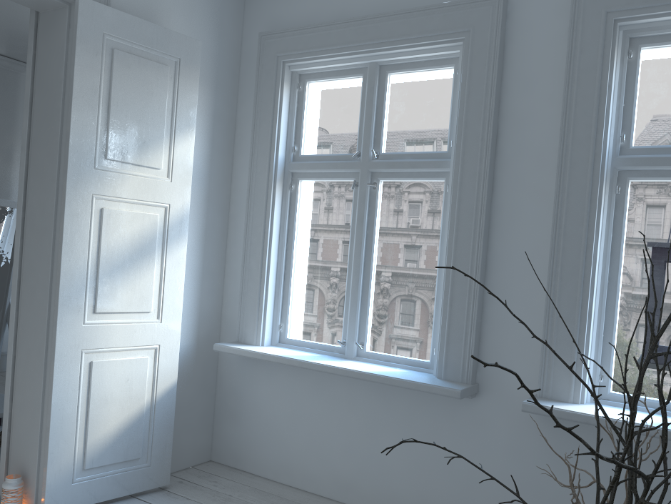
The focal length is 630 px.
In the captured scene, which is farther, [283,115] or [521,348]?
[283,115]

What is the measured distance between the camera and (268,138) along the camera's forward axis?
11.8 feet

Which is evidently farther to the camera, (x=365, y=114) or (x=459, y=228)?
(x=365, y=114)

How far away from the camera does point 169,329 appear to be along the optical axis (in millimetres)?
3250

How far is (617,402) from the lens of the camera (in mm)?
2659

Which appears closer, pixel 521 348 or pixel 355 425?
pixel 521 348

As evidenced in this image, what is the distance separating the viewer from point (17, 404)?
294 cm

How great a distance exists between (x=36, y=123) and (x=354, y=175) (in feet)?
5.18

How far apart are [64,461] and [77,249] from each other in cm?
97

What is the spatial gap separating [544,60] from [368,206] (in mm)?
1093

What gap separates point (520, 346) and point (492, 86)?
118cm

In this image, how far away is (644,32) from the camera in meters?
2.68

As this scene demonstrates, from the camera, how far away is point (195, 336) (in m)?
3.63

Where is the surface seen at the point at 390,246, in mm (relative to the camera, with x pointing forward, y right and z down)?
(3313, 289, -29)

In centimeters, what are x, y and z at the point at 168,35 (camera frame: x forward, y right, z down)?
(316, -83, -107)

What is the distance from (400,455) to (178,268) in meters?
1.48

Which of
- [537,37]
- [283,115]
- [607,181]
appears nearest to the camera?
[607,181]

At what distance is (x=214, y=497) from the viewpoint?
322cm

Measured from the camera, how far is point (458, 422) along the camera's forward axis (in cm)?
299

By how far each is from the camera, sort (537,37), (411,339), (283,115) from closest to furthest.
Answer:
(537,37), (411,339), (283,115)

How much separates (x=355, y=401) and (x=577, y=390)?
112 cm

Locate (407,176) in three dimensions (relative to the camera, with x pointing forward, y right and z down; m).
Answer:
(3.26, 0.37, -0.39)

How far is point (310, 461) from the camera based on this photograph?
11.2 ft
